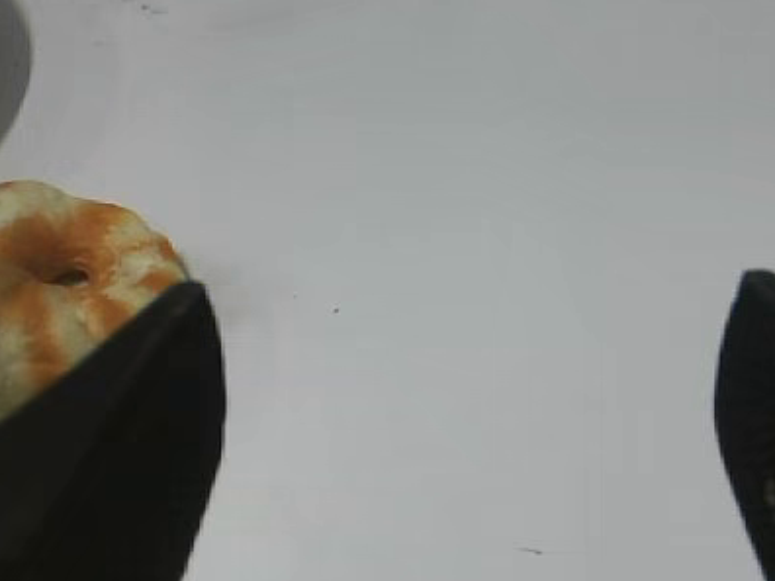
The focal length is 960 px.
Give the lateral move that would center the gripper on the lumpy orange-and-white striped fruit. 15.2cm left
Along the gripper's axis, how far is the lumpy orange-and-white striped fruit ahead of the jaws? 18.3cm
